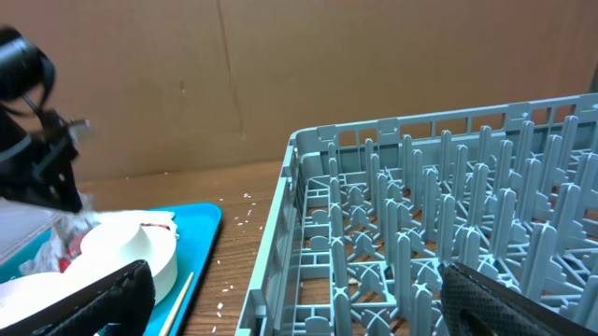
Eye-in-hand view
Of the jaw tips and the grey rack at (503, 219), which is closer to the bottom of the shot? The jaw tips.
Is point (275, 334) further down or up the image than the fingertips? Down.
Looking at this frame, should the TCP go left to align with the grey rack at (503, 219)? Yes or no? No.
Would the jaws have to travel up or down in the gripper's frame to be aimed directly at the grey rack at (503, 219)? Down.
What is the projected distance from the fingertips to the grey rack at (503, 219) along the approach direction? About 6.8in.
